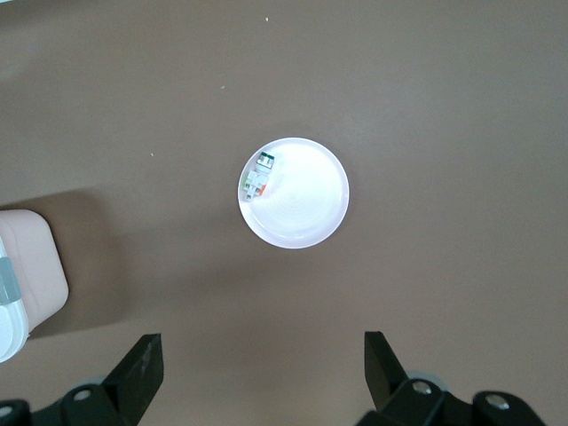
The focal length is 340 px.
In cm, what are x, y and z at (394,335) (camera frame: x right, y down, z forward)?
(19.4, 21.8, 61.3)

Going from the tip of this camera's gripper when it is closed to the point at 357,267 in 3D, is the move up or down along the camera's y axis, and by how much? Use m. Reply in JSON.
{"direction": "down", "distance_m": 0.033}

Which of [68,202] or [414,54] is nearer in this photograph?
[414,54]

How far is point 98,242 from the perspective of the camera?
2.034 ft

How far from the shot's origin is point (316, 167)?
0.575 metres

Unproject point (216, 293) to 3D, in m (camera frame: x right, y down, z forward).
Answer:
(-0.126, 0.143, 0.620)

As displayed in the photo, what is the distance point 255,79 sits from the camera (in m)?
0.563

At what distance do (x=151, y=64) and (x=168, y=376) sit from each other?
1.858 feet

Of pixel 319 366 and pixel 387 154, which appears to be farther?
pixel 319 366

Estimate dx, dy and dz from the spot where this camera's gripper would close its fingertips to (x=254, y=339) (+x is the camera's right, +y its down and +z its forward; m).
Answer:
(-0.047, 0.170, 0.465)

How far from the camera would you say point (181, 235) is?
1.998ft

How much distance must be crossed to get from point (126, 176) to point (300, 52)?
14.29 inches

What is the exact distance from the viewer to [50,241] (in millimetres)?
604

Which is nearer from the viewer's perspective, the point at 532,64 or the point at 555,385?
the point at 532,64

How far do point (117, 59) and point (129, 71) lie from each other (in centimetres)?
2.7

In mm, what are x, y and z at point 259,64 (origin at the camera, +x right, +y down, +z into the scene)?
(-43, -245, 559)

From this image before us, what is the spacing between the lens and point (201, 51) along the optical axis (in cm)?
56.2

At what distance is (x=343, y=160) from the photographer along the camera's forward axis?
1.884ft

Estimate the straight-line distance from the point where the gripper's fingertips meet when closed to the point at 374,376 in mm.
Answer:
54

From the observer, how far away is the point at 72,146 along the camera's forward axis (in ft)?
1.960

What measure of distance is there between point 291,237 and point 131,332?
35.4 cm

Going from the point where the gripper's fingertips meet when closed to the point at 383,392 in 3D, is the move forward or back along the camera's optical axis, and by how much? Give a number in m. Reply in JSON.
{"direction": "back", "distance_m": 0.044}

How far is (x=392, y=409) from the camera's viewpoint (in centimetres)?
9.3

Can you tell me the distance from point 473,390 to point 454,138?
454 millimetres

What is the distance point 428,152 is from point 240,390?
54.7 centimetres
